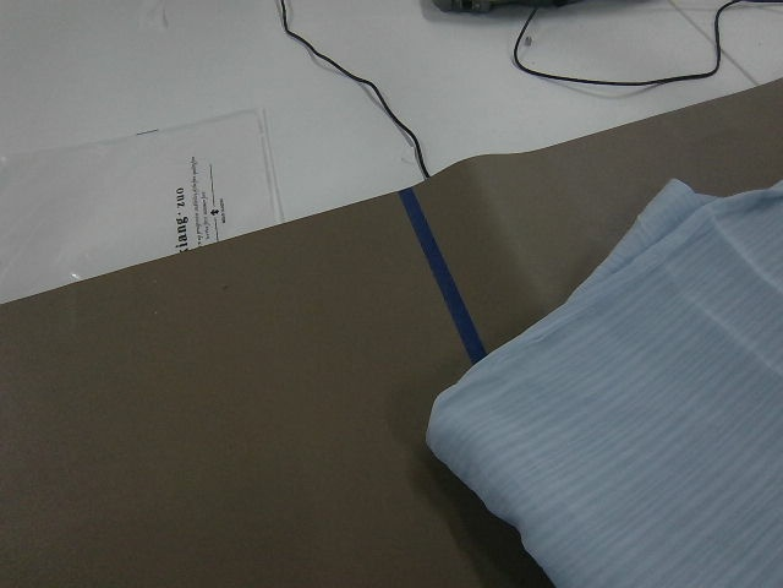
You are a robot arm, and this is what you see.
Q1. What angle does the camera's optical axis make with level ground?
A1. 58 degrees.

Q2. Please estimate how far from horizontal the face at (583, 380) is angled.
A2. 9 degrees.

